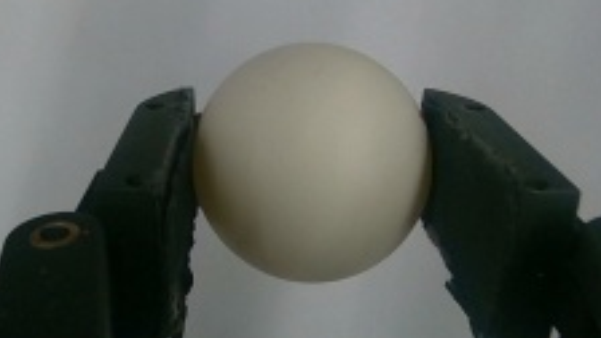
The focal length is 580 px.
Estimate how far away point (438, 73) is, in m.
0.211
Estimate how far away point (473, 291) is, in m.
0.071
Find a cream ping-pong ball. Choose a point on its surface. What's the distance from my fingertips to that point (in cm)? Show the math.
Where the fingertips would meet: pixel (310, 133), depth ≈ 11.2 cm
Cream ping-pong ball: pixel (309, 146), depth ≈ 7.6 cm
Forward = object depth - fingertip depth = 7.6 - 11.2 = -3.6 cm
Right of the fingertips ≈ -0.4 cm
Down from the fingertips ≈ 0.0 cm
Straight-line distance = √(forward² + right² + down²) = √((-3.6)² + (-0.4)² + 0.0²) = 3.6 cm
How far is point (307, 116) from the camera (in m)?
0.078
